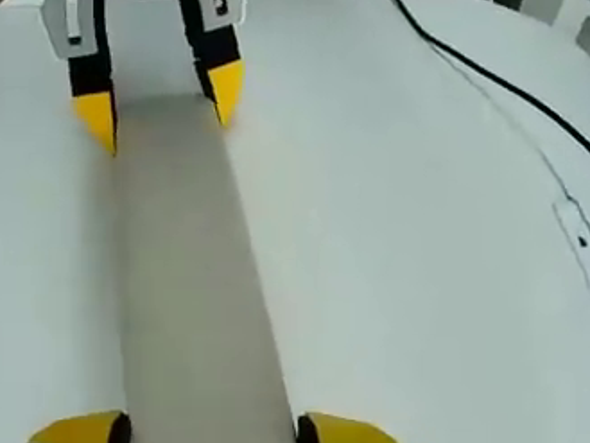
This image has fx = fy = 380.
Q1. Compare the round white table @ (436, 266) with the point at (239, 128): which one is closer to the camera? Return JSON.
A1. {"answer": "round white table @ (436, 266)"}

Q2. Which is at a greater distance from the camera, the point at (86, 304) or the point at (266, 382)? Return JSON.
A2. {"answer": "point at (86, 304)"}

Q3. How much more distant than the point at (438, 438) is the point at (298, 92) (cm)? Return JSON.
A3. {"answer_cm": 11.8}

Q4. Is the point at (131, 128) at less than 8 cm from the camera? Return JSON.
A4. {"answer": false}

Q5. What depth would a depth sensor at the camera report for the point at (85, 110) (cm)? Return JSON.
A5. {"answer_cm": 17.0}

